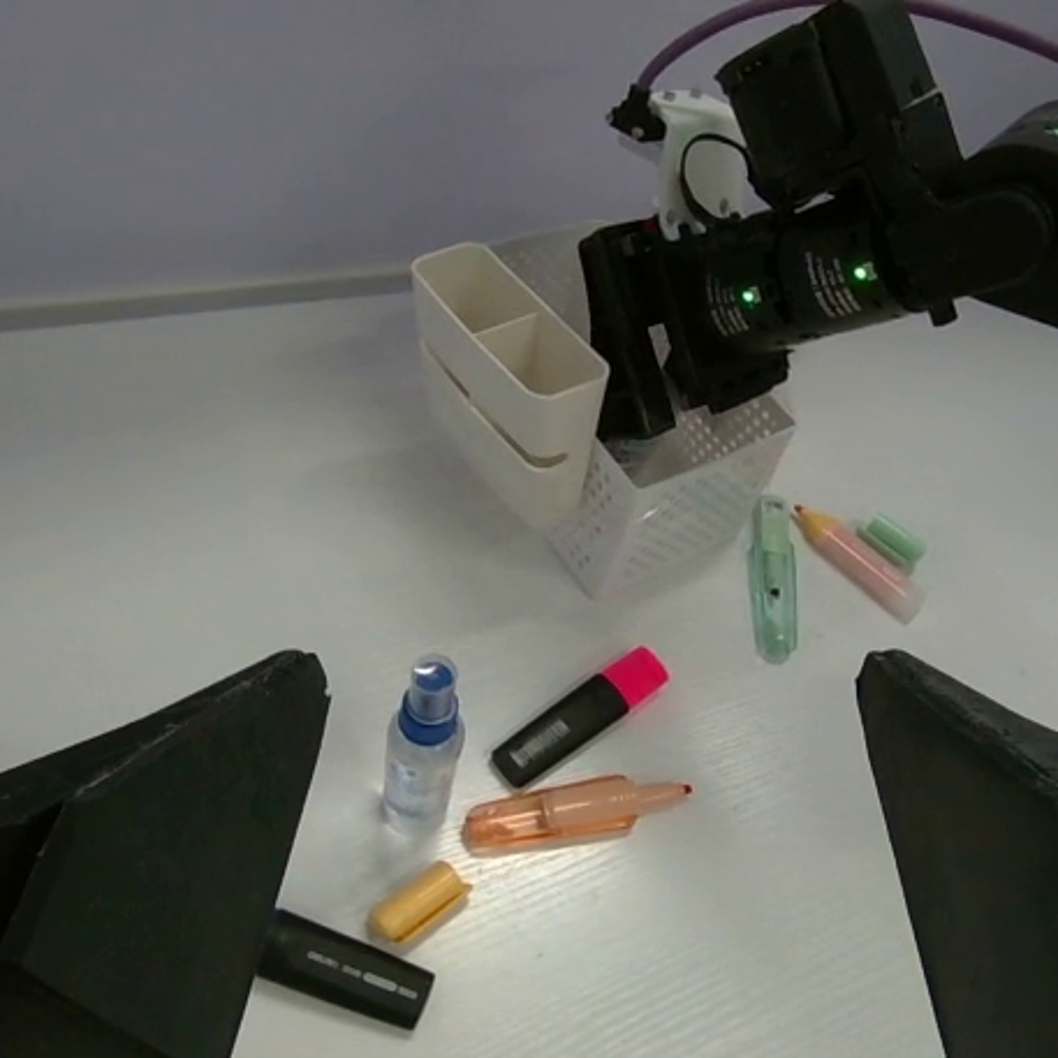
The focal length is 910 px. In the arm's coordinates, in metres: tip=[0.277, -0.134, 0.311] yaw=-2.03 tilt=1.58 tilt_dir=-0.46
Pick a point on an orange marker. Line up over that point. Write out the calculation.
Orange marker: pixel (572, 813)
Where the gripper would land: (452, 1052)
Offset right in the picture ≈ 0.044 m
Offset up in the picture ≈ 0.102 m
Picture right, in the arm's axes = (cos(yaw), sin(yaw)) = (cos(-2.03), sin(-2.03)) = (-0.443, -0.896)
Picture up, in the arm's axes = (-sin(yaw), cos(yaw)) = (0.896, -0.443)
Move = offset right × picture right + offset up × picture up = 0.044 × (-0.443, -0.896) + 0.102 × (0.896, -0.443) = (0.072, -0.085) m
Target = tip + move = (0.277, -0.134) + (0.072, -0.085) = (0.349, -0.219) m
Length of the move = √(0.072² + (-0.085)²) = 0.111 m
Already lined up (within 0.02 m)? 0.111 ≥ 0.02, so no
